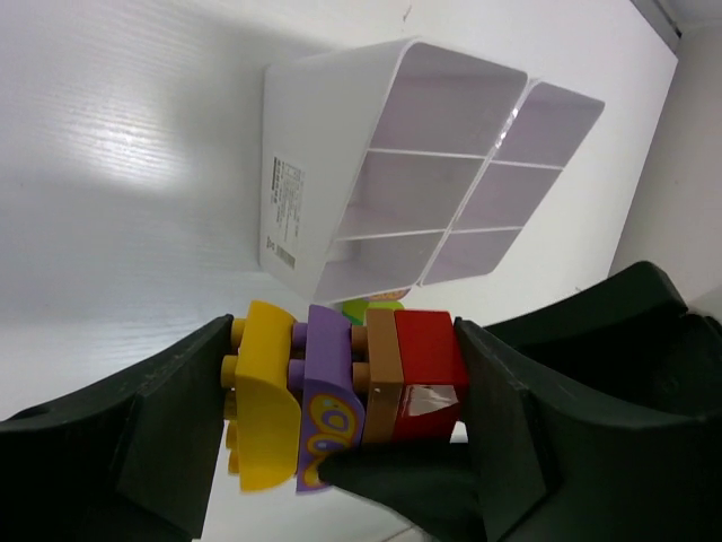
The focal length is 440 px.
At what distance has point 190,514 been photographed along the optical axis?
0.348 feet

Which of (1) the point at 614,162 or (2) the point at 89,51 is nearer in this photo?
(2) the point at 89,51

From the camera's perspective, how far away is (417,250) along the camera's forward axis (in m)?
0.318

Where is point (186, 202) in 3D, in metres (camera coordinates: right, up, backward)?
(-0.111, 0.043, -0.274)

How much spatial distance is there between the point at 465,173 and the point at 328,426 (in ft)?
0.646

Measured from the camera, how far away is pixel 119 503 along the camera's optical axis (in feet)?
0.249

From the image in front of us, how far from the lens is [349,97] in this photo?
0.698ft

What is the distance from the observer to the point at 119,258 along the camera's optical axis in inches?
10.18

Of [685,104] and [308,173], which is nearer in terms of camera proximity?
[308,173]

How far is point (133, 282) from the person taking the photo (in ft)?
0.880

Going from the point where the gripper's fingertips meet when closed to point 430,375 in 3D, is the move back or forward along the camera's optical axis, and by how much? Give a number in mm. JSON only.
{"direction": "back", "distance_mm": 24}

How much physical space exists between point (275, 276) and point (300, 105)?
0.111m

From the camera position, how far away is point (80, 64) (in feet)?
0.727

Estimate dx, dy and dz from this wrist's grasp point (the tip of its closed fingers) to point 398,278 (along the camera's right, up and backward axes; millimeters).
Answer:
(31, 14, -178)

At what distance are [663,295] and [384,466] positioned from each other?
0.356 ft

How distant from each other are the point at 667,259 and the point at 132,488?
0.831 m

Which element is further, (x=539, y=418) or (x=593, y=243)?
(x=593, y=243)

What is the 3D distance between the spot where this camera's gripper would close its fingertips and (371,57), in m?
0.125

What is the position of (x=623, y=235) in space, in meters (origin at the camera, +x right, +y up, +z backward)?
(0.448, 0.063, -0.762)

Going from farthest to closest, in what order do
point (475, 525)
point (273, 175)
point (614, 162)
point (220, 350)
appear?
point (614, 162)
point (273, 175)
point (475, 525)
point (220, 350)

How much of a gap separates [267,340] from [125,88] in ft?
0.616

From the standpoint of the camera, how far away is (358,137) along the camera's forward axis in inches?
8.29

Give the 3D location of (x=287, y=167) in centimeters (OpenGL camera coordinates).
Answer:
(-4.8, 6.3, -27.0)

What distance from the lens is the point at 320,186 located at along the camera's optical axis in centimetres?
24.1

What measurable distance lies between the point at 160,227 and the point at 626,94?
619 millimetres

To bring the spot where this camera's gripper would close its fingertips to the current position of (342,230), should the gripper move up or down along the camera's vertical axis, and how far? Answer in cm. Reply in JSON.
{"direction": "up", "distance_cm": 4.2}

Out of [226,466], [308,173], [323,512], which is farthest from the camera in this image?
[323,512]
